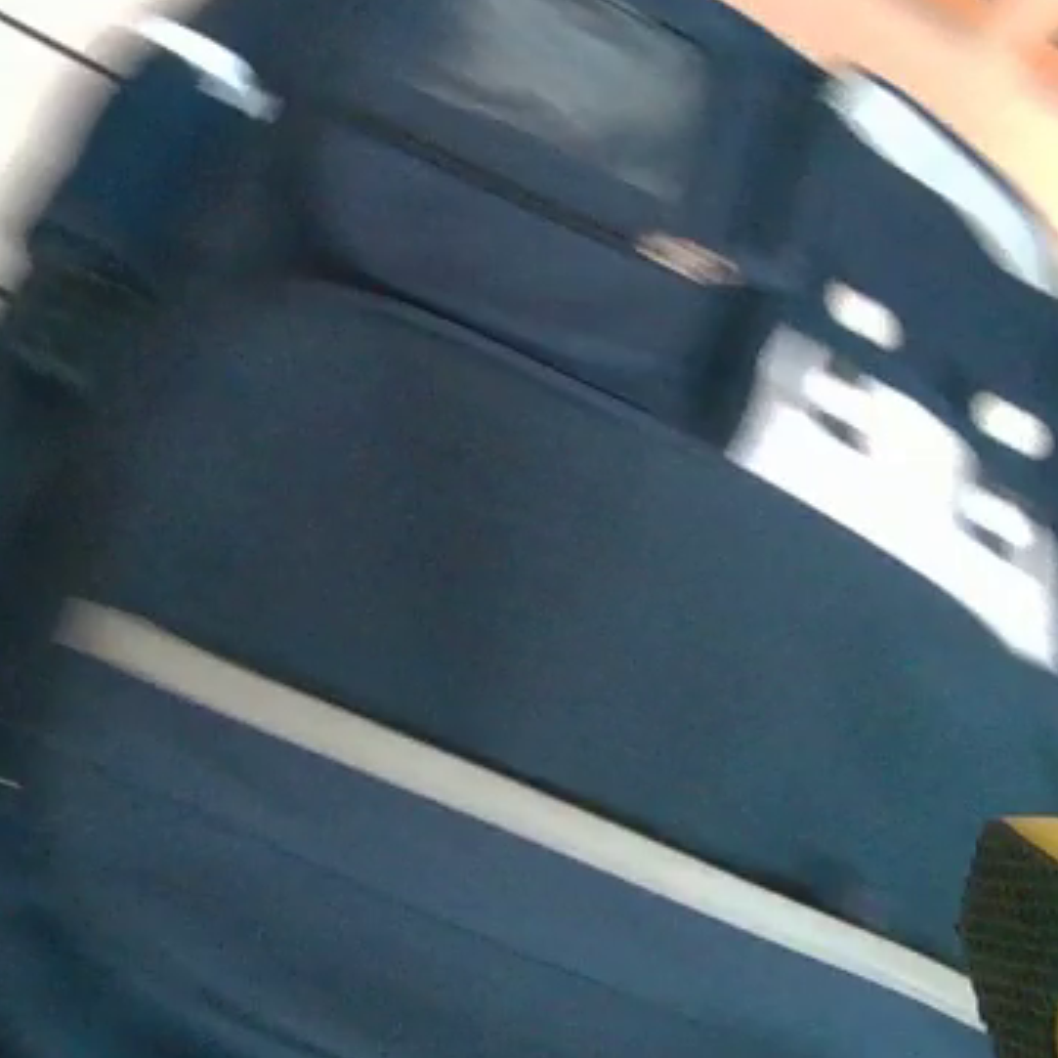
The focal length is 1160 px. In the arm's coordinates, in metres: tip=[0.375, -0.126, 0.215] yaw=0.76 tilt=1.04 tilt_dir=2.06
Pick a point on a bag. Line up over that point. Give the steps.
Bag: at (502, 558)
Spot straight below the gripper: (77, 995)
Offset right in the picture ≈ 0.073 m
Offset up in the picture ≈ 0.086 m
Picture right, in the arm's axes = (cos(yaw), sin(yaw)) = (cos(0.76), sin(0.76)) = (0.725, 0.689)
Picture up, in the arm's axes = (-sin(yaw), cos(yaw)) = (-0.689, 0.725)
Move = offset right · picture right + offset up · picture up = 0.073 · (0.725, 0.689) + 0.086 · (-0.689, 0.725) = (-0.006, 0.113) m
New position = tip + move = (0.375, -0.126) + (-0.006, 0.113) = (0.369, -0.013) m
Length of the move = √((-0.006)² + 0.113²) = 0.113 m
Lined up before the move (within 0.02 m)? 0.113 ≥ 0.02, so no
